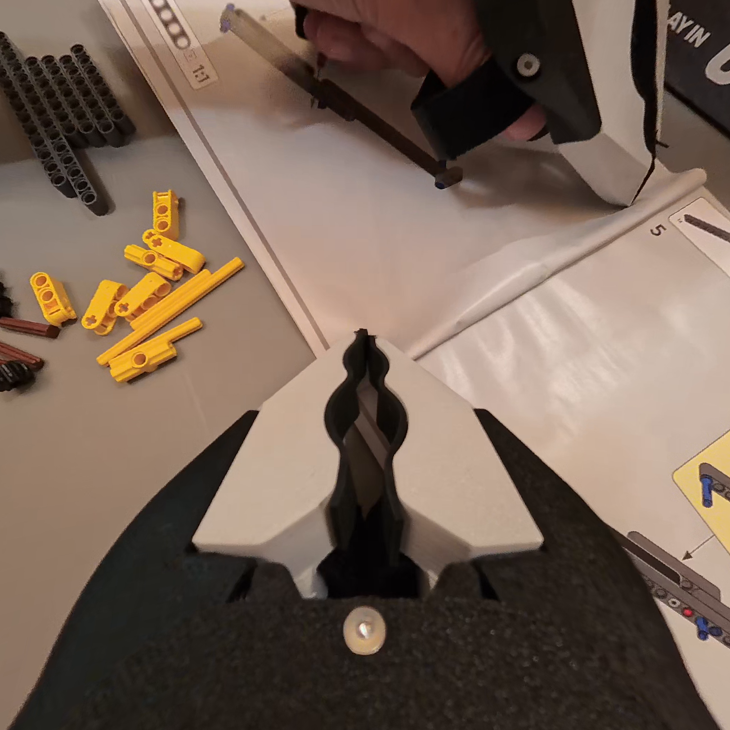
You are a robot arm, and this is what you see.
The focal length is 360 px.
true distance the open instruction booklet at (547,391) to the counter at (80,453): 187 millimetres
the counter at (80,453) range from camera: 144 millimetres
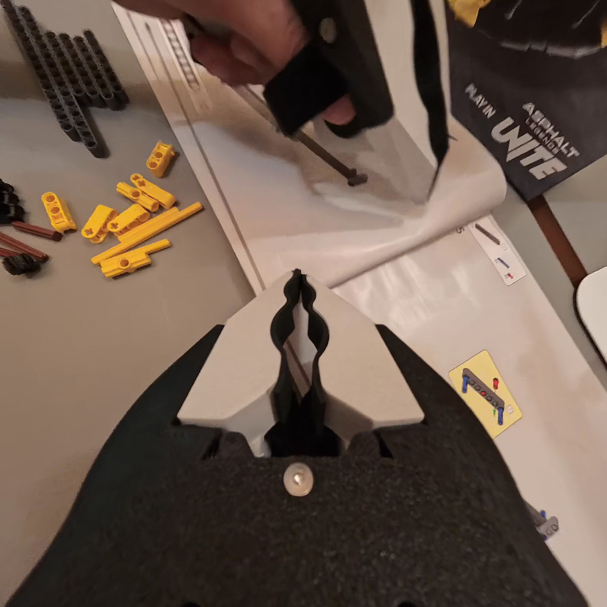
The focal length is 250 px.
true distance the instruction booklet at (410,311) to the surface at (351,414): 123 millimetres
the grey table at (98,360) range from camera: 141 millimetres
